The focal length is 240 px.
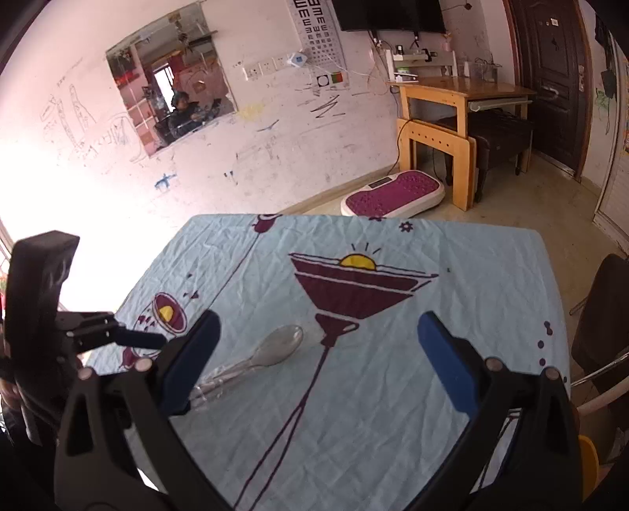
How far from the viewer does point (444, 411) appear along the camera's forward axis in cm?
12.9

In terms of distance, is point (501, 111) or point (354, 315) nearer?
point (354, 315)

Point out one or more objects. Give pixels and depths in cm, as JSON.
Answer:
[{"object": "table", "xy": [491, 299], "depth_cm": 18.0}, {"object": "purple-topped floor platform", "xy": [393, 195], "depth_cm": 140.1}, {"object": "wooden desk", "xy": [456, 98], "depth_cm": 96.1}]

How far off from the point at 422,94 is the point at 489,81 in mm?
786

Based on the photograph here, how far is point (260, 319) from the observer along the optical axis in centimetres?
23.4

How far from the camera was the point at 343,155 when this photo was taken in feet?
5.118

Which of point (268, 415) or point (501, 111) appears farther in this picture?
point (501, 111)

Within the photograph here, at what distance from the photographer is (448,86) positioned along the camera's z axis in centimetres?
103.2

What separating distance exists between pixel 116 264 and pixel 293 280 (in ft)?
5.690

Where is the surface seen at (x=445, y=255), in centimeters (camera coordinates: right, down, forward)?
(13.4, 0.8, 23.1)

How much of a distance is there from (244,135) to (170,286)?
3.943 ft

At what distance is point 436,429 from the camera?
12.1 cm

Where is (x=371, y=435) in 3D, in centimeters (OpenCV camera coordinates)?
(3.8, 13.5, 13.2)

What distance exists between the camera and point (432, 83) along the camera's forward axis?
1127 millimetres

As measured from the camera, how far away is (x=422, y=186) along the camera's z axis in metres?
1.400

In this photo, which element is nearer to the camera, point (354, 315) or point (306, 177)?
point (354, 315)

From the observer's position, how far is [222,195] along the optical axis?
140.8cm

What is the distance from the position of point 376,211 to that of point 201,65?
51.23 inches
